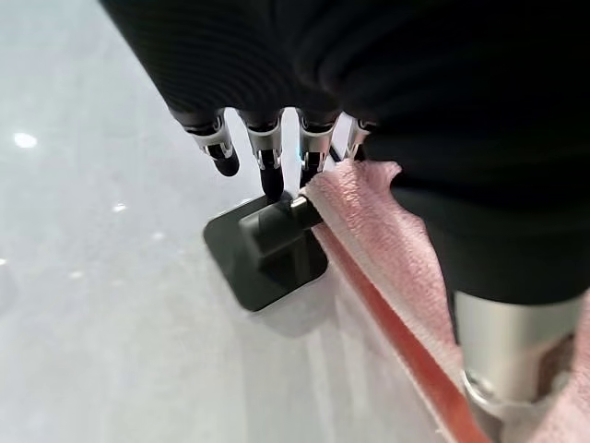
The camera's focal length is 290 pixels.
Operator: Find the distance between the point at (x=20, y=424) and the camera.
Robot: It's 158 millimetres away.
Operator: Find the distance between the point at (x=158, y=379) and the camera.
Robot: It's 173 millimetres away.
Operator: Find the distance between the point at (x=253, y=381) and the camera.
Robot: It's 179 millimetres away.
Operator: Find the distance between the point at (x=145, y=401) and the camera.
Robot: It's 169 millimetres away.
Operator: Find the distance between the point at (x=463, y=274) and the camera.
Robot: It's 65 millimetres away.
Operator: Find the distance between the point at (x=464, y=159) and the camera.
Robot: It's 50 millimetres away.
